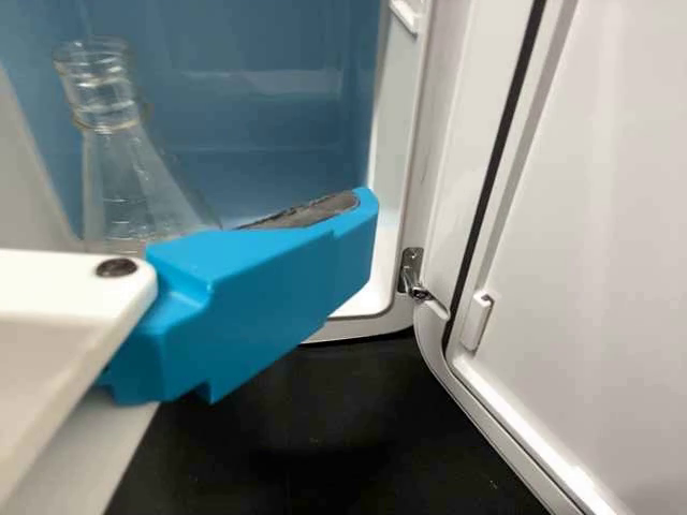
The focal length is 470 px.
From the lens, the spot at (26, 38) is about 27.4 cm away.
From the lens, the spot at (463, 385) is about 25.6 cm away.
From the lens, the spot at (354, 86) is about 38.8 cm away.
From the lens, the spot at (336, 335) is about 30.1 cm away.
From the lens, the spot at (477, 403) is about 25.0 cm away.
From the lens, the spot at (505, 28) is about 16.3 cm away.
